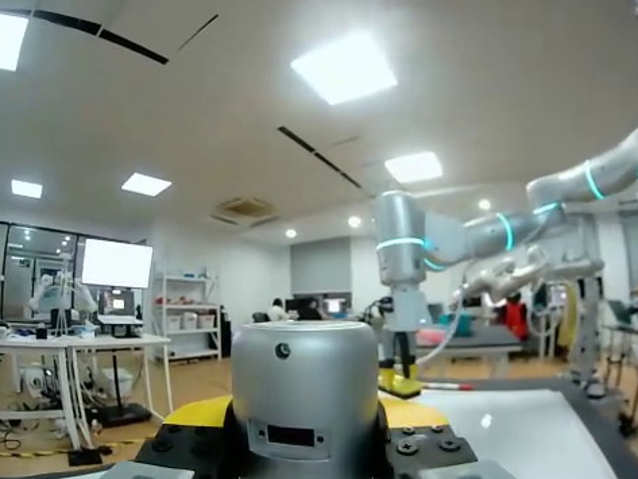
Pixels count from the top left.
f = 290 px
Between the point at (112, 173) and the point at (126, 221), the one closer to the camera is the point at (112, 173).
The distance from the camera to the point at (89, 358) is 2.07 meters.
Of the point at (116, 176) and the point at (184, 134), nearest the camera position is the point at (184, 134).
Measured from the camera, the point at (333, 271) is 5.87 meters away.
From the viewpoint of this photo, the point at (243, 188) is 3.91 meters away.
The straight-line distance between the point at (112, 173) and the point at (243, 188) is 1.87 meters.
